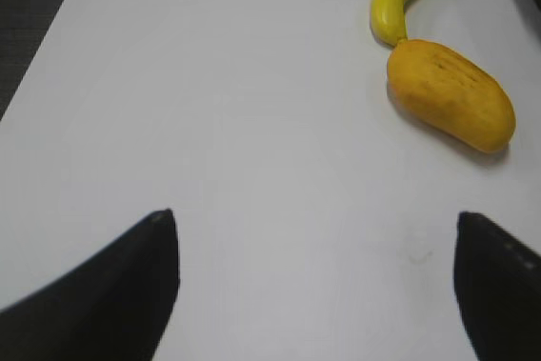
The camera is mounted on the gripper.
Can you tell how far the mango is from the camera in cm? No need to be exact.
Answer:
35
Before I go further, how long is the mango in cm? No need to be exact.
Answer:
11
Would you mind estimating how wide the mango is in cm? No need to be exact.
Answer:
6
